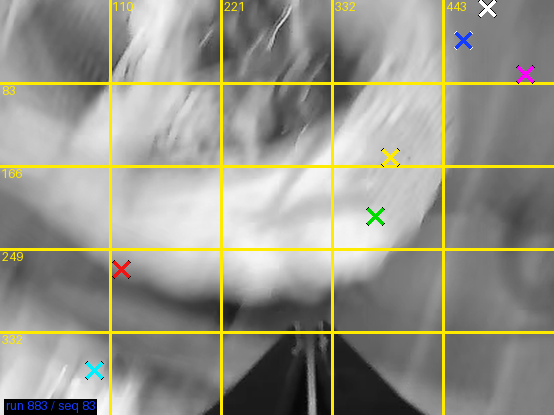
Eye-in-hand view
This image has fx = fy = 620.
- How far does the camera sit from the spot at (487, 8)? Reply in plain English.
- Approximately 39.6 centimeters.
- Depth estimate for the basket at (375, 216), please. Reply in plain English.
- It's about 26.1 centimeters away.
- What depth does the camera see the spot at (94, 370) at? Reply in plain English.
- Its depth is about 27.5 centimeters.
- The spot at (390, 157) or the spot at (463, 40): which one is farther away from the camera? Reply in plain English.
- It would be the spot at (463, 40).
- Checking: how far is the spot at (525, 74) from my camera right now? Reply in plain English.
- Estimated at 36.8 centimeters.
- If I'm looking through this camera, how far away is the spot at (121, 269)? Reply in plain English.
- It's about 36.0 centimeters away.
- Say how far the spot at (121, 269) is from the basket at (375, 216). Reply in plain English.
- ~16.8 centimeters
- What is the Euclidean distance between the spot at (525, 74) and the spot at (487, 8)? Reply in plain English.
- Looks like 5.7 centimeters.
